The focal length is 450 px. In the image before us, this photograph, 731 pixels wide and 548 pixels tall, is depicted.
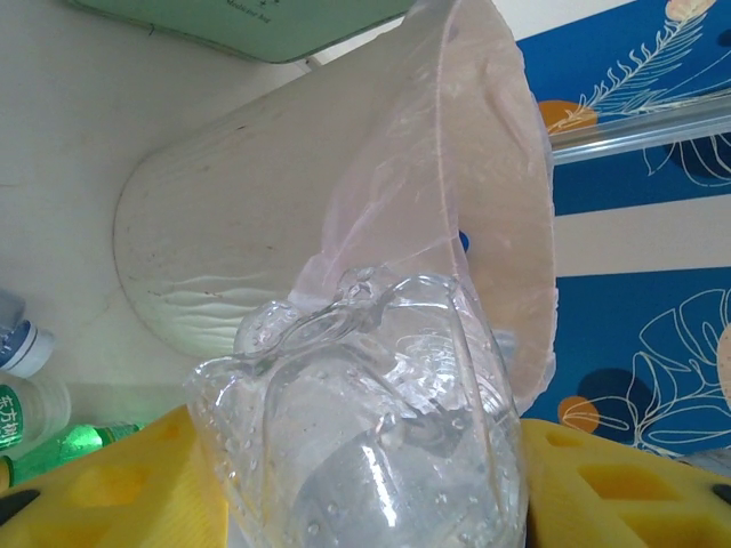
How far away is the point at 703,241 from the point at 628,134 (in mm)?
207

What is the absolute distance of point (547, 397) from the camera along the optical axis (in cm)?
73.5

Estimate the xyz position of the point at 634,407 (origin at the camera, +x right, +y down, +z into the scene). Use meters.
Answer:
(0.404, 0.201, 0.669)

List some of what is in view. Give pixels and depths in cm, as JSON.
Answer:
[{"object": "round pale bin", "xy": [229, 227], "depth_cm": 27.8}]

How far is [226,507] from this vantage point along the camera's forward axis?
7.8 centimetres

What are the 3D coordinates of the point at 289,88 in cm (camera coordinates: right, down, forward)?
(-4.8, -11.6, 28.2)

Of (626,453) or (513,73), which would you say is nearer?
(626,453)

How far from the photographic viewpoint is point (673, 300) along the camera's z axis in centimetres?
67.4

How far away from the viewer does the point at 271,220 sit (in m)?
0.255

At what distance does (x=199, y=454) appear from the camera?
0.243 feet

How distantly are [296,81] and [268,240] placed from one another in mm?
106

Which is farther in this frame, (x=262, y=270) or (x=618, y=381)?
(x=618, y=381)

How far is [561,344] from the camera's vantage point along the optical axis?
0.743 m

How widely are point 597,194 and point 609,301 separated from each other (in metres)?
0.186

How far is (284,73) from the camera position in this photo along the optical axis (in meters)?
0.566

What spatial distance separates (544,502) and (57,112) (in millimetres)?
408

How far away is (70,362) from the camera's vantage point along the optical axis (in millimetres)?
332

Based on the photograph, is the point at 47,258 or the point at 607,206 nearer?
the point at 47,258
